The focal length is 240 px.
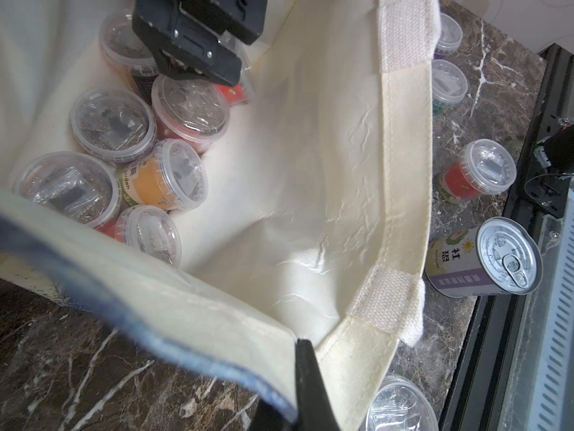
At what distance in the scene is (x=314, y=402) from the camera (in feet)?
0.21

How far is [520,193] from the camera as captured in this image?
1.211 ft

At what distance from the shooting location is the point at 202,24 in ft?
0.51

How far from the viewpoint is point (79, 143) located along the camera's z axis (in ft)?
0.73

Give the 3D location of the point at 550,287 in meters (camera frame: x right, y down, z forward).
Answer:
(0.368, 0.093, 0.326)

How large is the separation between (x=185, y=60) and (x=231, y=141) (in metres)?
0.13

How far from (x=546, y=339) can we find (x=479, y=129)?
0.30 meters

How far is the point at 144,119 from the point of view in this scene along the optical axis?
239 mm

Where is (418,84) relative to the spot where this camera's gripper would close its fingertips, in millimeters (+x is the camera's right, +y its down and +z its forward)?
(76, -123, 45)

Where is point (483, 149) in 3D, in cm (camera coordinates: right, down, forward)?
(25.3, -8.0, 30.2)

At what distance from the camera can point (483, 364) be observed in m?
0.28

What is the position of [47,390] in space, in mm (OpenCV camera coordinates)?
(-219, 151, 226)

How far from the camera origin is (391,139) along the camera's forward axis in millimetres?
150

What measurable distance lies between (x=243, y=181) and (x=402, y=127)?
18.3cm

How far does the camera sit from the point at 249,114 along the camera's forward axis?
11.56 inches

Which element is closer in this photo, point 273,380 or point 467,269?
point 273,380

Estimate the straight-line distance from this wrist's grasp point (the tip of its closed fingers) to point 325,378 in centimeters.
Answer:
3.5

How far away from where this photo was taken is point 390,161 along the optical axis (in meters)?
0.15

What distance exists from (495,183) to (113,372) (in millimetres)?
466

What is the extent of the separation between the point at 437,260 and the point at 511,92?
39.4 centimetres

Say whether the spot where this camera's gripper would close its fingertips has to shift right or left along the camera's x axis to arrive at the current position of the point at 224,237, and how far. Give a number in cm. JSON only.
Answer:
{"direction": "left", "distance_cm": 7.1}

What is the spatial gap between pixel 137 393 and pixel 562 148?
0.64m

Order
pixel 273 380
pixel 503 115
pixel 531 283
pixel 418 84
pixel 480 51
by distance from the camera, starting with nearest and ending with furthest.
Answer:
pixel 273 380
pixel 418 84
pixel 531 283
pixel 503 115
pixel 480 51

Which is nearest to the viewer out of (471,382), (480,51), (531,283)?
(531,283)

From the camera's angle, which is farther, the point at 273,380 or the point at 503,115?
the point at 503,115

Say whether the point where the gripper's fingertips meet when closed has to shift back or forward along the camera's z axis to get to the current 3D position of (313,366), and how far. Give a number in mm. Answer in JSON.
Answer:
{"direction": "back", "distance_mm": 19}

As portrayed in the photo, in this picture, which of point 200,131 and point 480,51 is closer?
point 200,131
